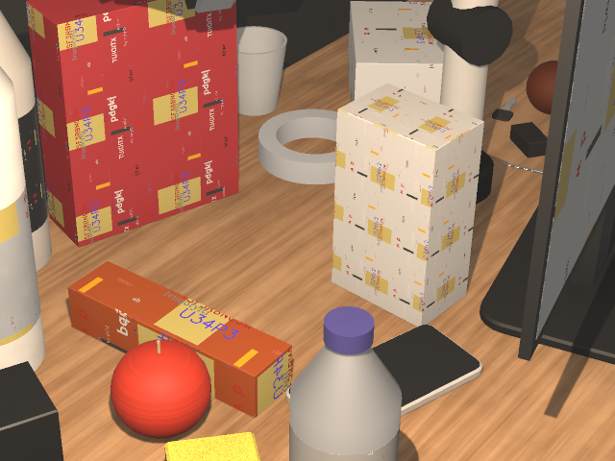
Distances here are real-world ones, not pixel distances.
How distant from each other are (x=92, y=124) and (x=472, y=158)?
32.5 centimetres

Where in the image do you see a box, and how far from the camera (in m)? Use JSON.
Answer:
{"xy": [134, 110], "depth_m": 1.115}

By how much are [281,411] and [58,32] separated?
0.352 meters

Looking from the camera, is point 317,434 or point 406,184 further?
point 406,184

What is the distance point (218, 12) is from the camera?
1.120m

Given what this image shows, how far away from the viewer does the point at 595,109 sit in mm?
817

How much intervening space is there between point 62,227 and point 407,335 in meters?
0.340

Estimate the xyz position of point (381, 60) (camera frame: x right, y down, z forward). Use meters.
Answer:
(0.074, -0.170, 1.289)

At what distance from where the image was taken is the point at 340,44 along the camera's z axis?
4.974 ft

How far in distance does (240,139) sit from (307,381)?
578 millimetres

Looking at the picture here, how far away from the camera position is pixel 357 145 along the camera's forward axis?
1.021m

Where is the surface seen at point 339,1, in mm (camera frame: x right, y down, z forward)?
(51, -360, 2027)

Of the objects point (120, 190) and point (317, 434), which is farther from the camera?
point (120, 190)

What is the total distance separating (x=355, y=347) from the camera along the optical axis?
753 mm

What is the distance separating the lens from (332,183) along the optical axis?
125.0cm

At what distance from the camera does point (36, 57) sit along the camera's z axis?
1090mm

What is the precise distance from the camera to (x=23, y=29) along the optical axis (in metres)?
1.502
